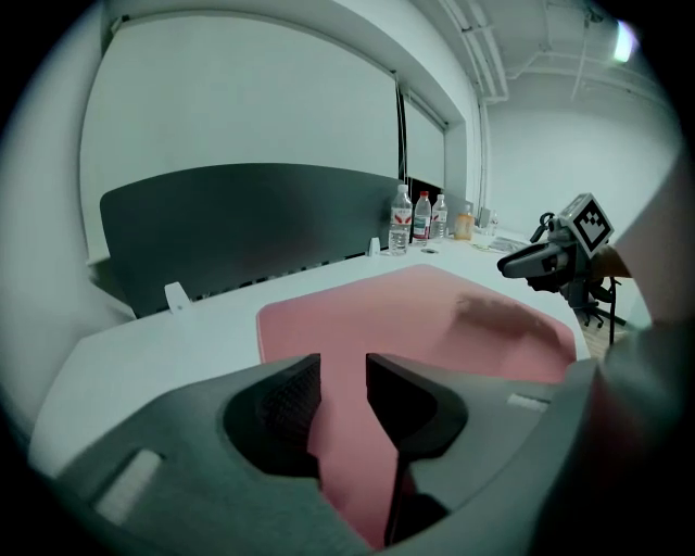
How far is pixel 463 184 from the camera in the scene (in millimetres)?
1176

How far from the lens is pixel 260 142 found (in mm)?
376

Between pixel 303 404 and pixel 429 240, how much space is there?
32.64 inches

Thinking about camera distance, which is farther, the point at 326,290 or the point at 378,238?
the point at 378,238

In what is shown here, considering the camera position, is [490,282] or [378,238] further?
[378,238]

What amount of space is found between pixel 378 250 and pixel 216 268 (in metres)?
0.455

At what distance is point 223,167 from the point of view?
223 mm

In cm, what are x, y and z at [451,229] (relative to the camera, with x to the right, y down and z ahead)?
(65.0, -28.8, 91.3)

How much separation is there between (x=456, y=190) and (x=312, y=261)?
5.074 feet

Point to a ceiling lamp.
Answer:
(623, 42)

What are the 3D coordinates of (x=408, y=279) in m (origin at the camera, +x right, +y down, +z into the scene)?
(0.140, 0.010, 0.363)

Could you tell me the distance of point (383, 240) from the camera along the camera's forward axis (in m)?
0.560

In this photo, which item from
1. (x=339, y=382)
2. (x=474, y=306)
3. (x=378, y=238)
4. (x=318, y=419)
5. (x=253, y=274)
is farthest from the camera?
(x=378, y=238)

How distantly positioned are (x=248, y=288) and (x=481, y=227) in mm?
2258

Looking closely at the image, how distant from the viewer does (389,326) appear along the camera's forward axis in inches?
8.80

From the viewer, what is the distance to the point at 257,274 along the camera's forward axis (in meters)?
0.338

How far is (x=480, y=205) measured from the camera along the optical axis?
1.863 metres

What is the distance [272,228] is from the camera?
12.73 inches
